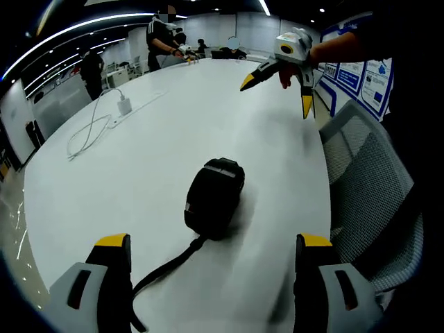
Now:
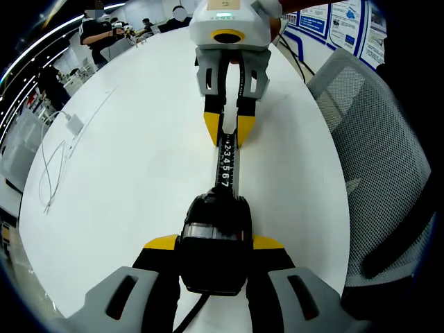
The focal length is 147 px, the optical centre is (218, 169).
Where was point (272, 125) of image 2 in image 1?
[282, 151]
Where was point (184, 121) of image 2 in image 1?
[219, 132]
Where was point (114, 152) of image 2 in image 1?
[158, 135]
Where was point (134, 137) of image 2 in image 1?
[178, 131]
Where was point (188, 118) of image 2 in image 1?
[222, 130]
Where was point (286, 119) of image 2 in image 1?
[294, 149]
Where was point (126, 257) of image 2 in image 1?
[138, 205]
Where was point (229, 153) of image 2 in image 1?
moved
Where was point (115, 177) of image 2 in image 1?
[153, 151]
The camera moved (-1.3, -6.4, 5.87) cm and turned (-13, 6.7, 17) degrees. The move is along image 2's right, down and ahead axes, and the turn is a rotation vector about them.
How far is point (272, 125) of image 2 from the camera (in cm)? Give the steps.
In image 1: (282, 151)
Lens distortion: too large to triangulate
Depth by eye ≈ 21.9 cm
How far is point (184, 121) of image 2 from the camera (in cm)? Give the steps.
In image 1: (219, 132)
Lens distortion: small
Without the rotation = (219, 132) rotated by (13, -6.7, -17) degrees = (184, 98)
Parallax in y = 98 - 121 = -23 px
Pixels from centre = 98 - 169 = -71 px
Depth = (focal length × move down - pixels from centre × move ahead) / parallax = (147 × (-6.4) - (-71) × 5.87) / (-23) = (-940.8 - (-416.77)) / (-23) = -524.03 / (-23) = 22.8 cm
